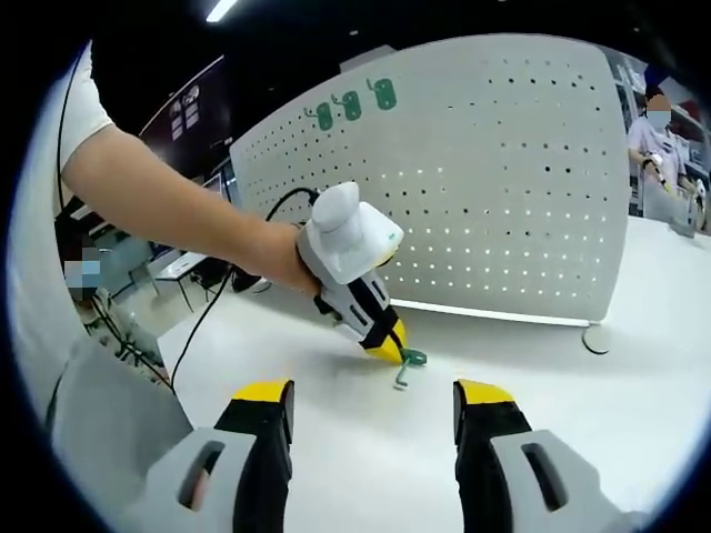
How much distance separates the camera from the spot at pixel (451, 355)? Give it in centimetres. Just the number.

26.2

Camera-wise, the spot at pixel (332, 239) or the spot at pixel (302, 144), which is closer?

spot at pixel (332, 239)

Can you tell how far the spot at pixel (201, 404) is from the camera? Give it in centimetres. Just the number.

23.2

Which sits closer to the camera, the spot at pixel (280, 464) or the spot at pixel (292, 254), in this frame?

spot at pixel (280, 464)

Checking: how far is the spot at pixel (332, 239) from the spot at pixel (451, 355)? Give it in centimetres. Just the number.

20.0

